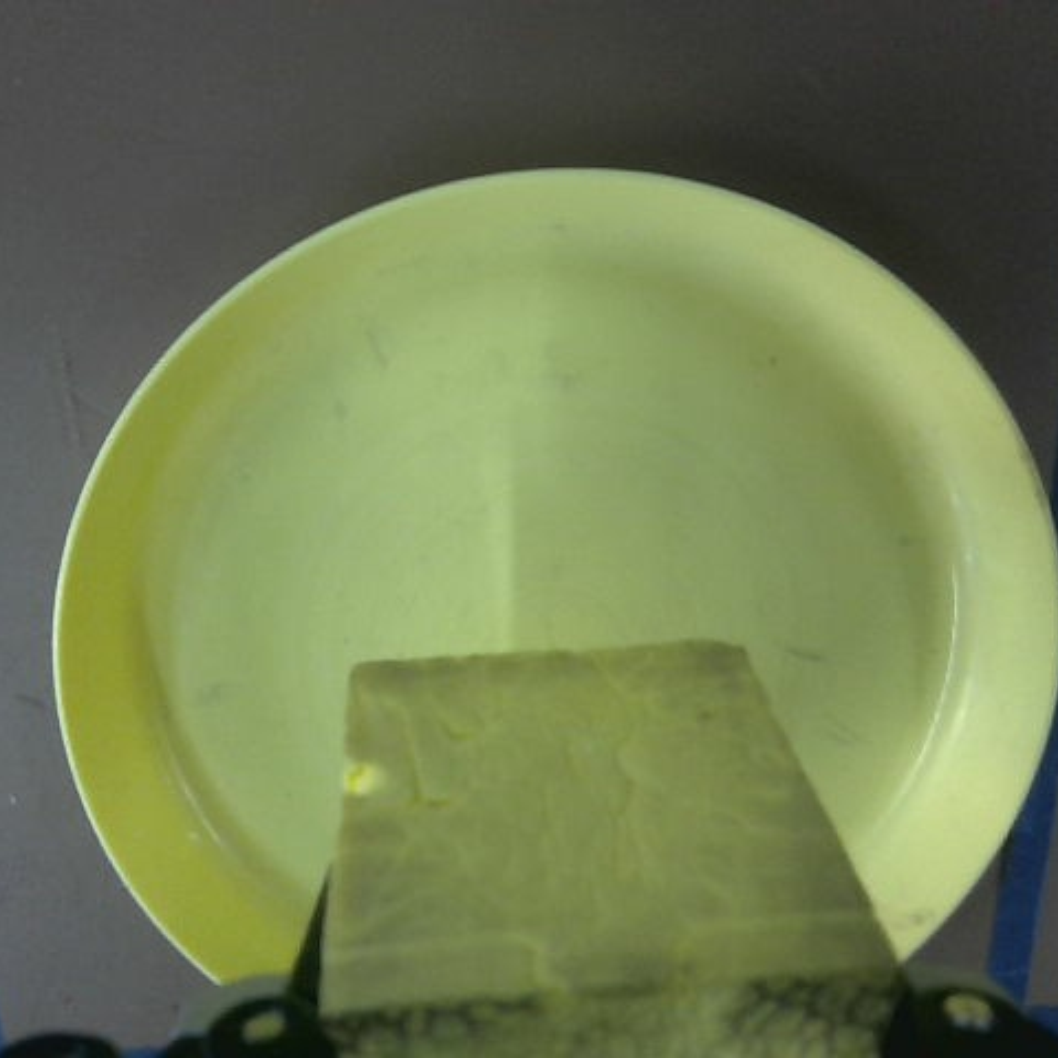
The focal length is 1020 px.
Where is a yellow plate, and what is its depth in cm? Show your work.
Location: (565, 406)
Opposite edges: (59, 586), (1055, 550)
Span in pixels = sqrt((1055 - 59)^2 + (586 - 550)^2) = 997 px
Real span ≈ 18.1 cm
Depth = focal length * real span / span in pixels = 1020 * 18.1 / 997 = 18.5 cm
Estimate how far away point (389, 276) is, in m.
0.180
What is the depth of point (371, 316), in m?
0.183
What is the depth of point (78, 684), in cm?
18.9
